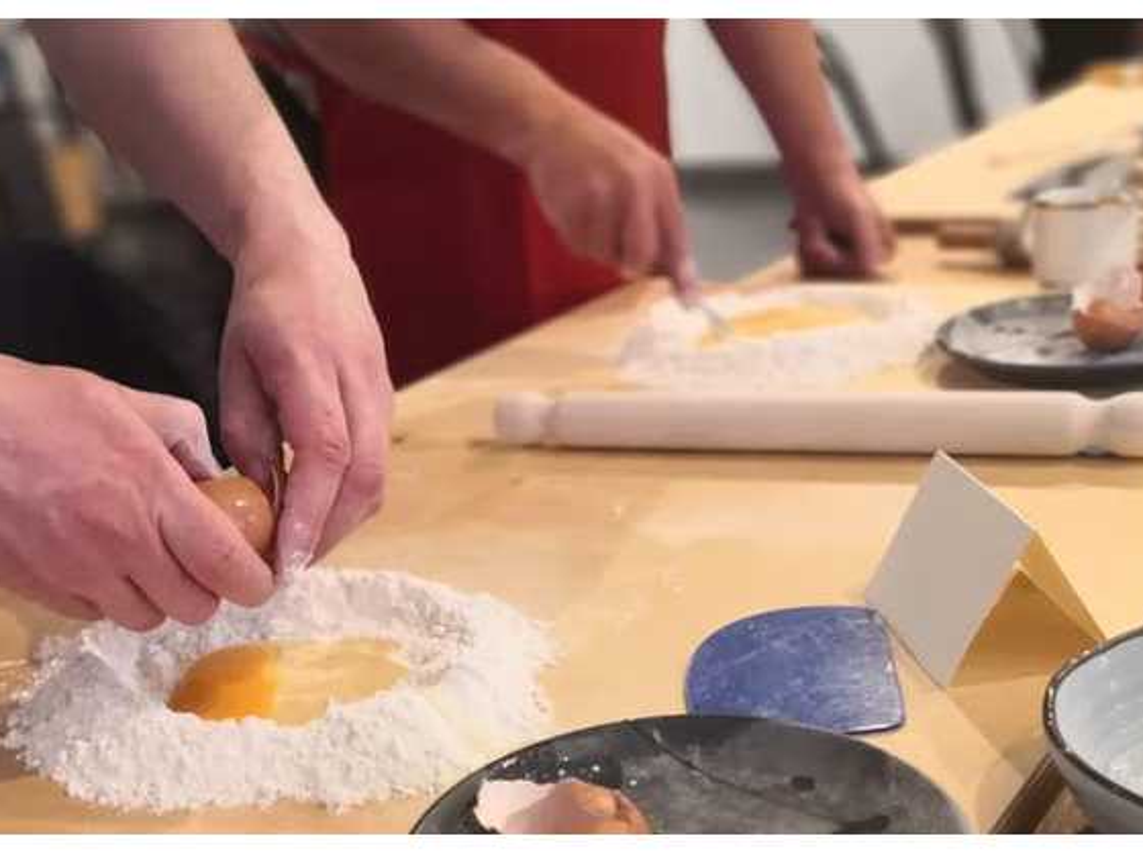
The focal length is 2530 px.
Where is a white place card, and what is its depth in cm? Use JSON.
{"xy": [962, 570], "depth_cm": 115.1}
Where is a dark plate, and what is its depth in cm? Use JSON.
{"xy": [723, 780], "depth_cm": 101.9}
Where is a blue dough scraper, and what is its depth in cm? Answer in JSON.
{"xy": [801, 670], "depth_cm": 113.4}
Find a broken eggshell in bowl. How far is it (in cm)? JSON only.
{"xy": [556, 809], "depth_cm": 98.3}
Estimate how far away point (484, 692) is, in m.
1.113
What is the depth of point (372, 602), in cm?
122.4
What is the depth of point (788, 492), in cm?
137.7
